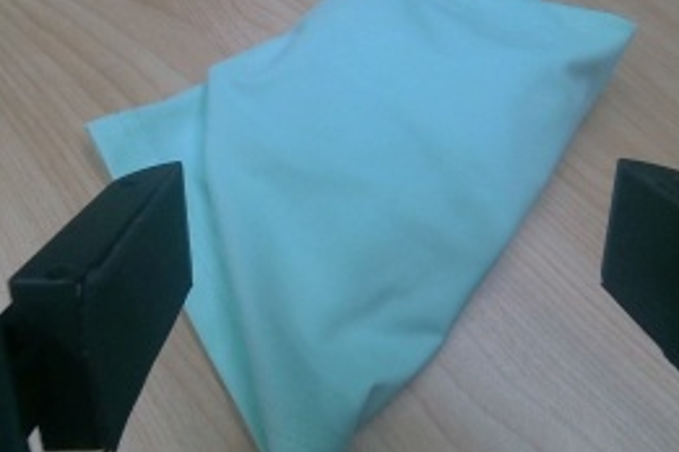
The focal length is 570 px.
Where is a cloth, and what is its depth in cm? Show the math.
Position in the image: (368, 138)
Edges: (188, 308), (628, 40)
Size in the image = sqrt((628 - 188)^2 + (308 - 40)^2) = 515 px
Physical size: about 19.0 cm
Distance from the camera = focal length * physical size / size in the image = 570 * 19.0 / 515 = 21.0 cm
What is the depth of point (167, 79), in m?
0.23
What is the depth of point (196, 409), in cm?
16.7
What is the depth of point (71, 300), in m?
0.06
